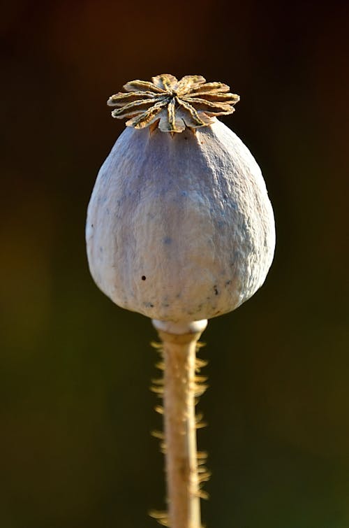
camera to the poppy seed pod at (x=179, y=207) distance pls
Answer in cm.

18.5 cm

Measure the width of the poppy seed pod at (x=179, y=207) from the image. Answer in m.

0.030 m

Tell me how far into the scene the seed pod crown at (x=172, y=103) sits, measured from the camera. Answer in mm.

187 mm

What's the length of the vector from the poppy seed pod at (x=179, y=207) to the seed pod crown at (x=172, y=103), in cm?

1.8 cm

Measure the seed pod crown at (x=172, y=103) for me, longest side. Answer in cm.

2.2 cm

